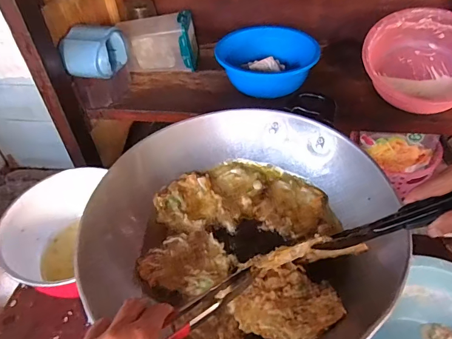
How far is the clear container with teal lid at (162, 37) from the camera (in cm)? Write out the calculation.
Endpoints: (116, 26), (194, 26)
True size ≈ 18.2 cm
Apparent size = 194 - 116 = 78 px
Focal length ≈ 380 px
Distance = focal length × true size / apparent size = 380 × 18.2 / 78 = 88.7 cm
